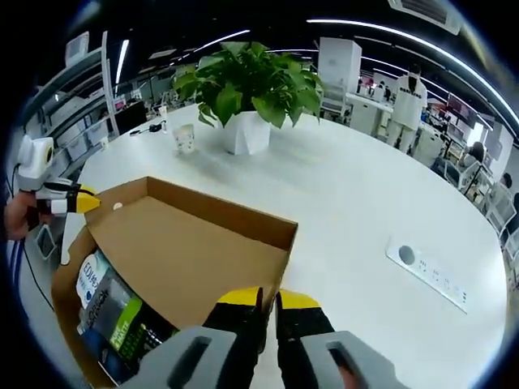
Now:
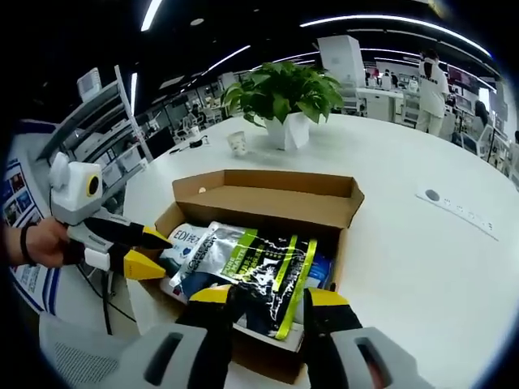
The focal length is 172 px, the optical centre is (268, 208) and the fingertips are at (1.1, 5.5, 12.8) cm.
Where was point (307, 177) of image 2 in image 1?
[240, 212]
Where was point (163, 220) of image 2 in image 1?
[75, 247]
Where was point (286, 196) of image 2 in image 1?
[207, 232]
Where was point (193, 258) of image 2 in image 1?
[91, 308]
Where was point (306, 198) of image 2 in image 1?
[230, 240]
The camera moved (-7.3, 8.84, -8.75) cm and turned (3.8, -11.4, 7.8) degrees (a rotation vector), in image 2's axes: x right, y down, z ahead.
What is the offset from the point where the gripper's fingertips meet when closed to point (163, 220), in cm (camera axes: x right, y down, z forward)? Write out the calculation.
Match in image 1: (75, 247)
Lens distortion: too large to triangulate
Estimated depth ≈ 26.8 cm
Right of the camera ≈ -19.0 cm
Down from the camera ≈ 2.1 cm
Offset = (right, down, depth) − fingertips = (-19.0, 2.1, 26.8) − (1.1, 5.5, 12.8) = (-20.1, -3.4, 14.0) cm
Would the fingertips close on that exact spot? no
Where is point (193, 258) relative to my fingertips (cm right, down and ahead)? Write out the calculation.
Match in image 1: (91, 308)
Lens distortion: too large to triangulate
Estimated depth ≈ 20.8 cm
Right of the camera ≈ -10.0 cm
Down from the camera ≈ 6.6 cm
Offset = (right, down, depth) − fingertips = (-10.0, 6.6, 20.8) − (1.1, 5.5, 12.8) = (-11.1, 1.1, 8.0) cm
Would the fingertips close on that exact spot? no
